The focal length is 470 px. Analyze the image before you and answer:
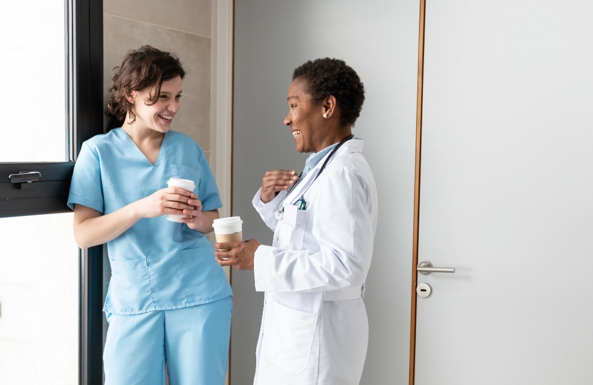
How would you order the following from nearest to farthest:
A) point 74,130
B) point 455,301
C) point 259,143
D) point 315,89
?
point 315,89, point 74,130, point 455,301, point 259,143

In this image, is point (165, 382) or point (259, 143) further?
point (259, 143)

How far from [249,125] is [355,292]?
109cm

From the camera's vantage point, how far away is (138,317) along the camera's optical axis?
1422 millimetres

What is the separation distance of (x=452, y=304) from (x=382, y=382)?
1.43 feet

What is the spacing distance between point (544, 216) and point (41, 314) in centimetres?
176

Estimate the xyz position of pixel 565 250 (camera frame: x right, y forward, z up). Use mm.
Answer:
(950, 1677, -203)

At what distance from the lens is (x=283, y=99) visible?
2.09 meters

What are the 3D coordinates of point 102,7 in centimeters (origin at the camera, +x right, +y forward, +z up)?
(-65, 158, 62)

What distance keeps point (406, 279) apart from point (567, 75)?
0.94m

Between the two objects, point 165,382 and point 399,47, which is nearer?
point 165,382

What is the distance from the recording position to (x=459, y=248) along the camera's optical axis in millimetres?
1811

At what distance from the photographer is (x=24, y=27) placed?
144cm

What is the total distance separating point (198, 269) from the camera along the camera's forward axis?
1.52 m

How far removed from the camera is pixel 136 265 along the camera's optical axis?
144 centimetres

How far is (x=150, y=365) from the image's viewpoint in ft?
4.66

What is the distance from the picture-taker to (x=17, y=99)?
55.9 inches

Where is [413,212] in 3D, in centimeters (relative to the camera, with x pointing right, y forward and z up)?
(46, 186, -8)

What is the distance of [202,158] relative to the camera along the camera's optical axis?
1.67 metres

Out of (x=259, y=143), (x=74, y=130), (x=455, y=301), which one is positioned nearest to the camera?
(x=74, y=130)

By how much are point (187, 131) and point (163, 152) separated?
1.64ft

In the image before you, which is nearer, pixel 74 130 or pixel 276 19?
pixel 74 130

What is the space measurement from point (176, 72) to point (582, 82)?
4.51 feet
